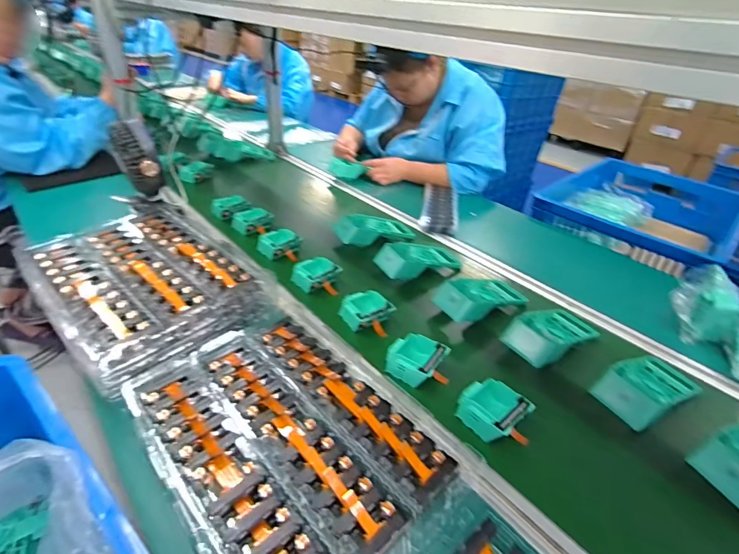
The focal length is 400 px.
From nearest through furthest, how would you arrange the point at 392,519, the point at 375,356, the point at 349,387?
the point at 392,519
the point at 349,387
the point at 375,356

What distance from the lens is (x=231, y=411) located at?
0.50 meters

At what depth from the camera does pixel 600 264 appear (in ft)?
4.38

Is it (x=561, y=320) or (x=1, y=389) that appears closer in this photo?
(x=1, y=389)

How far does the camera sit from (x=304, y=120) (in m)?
2.11

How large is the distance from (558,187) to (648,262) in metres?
0.49

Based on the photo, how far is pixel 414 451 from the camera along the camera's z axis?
0.47 m

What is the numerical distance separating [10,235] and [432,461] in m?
1.42

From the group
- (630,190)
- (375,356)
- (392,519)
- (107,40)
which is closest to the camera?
(392,519)

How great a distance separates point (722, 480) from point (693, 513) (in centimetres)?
7.9

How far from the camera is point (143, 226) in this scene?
792 mm

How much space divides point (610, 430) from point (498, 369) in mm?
194

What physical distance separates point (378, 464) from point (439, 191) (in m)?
0.96

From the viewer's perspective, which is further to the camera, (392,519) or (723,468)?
(723,468)

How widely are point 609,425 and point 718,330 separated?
0.35 metres

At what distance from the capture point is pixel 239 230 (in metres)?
0.95

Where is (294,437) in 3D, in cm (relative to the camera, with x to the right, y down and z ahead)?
(-8.9, 19.0, 47.5)

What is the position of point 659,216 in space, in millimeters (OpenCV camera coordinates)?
(1151, -242, 1597)

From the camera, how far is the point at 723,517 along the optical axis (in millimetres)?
510

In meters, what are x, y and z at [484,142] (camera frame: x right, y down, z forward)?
(0.370, -0.432, 1.286)

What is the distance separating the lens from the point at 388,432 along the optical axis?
483 millimetres

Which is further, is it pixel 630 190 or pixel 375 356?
pixel 630 190

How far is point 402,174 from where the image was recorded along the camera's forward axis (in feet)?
4.23
